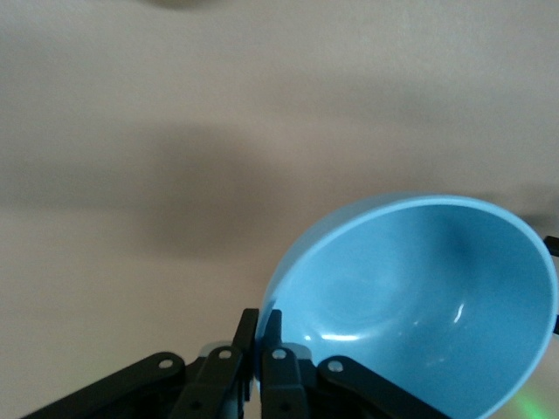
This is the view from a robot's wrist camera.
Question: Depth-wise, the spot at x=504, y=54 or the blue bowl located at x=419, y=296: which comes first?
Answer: blue bowl located at x=419, y=296

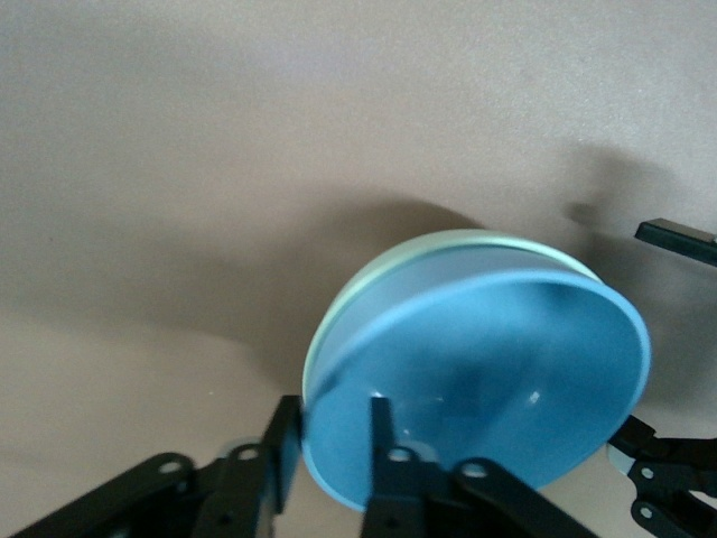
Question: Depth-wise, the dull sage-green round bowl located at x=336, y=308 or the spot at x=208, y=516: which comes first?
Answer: spot at x=208, y=516

